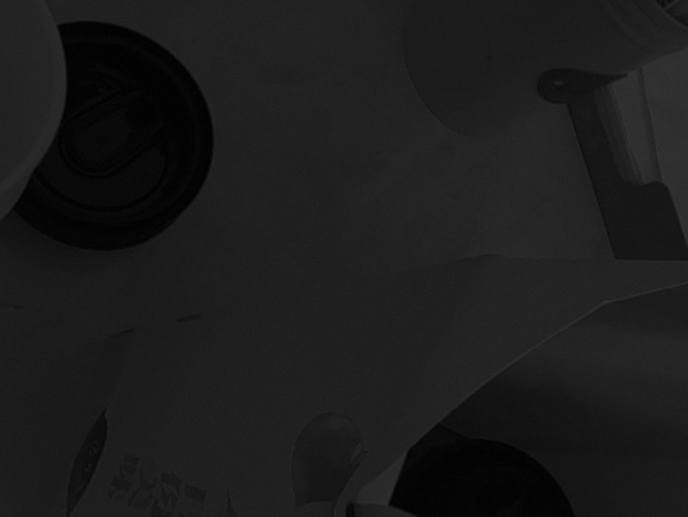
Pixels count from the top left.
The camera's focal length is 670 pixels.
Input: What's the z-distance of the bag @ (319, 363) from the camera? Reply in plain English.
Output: About 139 mm from the camera.
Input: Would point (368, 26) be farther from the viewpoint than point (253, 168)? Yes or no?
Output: Yes.
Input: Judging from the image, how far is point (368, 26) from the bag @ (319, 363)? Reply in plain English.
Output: 331 mm
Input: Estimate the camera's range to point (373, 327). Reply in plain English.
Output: The camera is 133 mm from point (373, 327).
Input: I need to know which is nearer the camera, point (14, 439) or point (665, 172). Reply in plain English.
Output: Point (14, 439), by the look of it.
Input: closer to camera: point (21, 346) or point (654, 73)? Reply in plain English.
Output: Point (21, 346) is closer to the camera.
